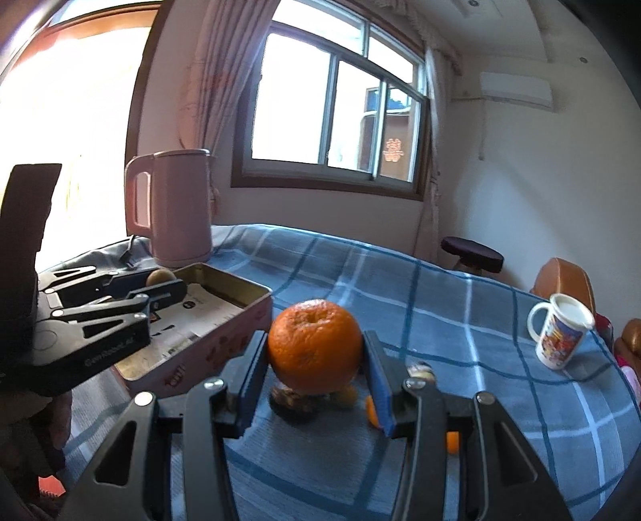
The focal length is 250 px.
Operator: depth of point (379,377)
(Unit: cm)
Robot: Somewhere near 8.3 centimetres.
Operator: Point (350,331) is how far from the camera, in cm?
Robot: It's roughly 10.5 centimetres from the lens.
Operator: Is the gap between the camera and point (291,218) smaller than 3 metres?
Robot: Yes
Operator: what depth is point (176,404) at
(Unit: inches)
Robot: Roughly 2.7 inches from the viewpoint.
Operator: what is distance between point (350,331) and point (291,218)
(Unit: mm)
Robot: approx 1389 millimetres
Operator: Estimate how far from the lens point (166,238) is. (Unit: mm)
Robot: 411 millimetres from the camera.
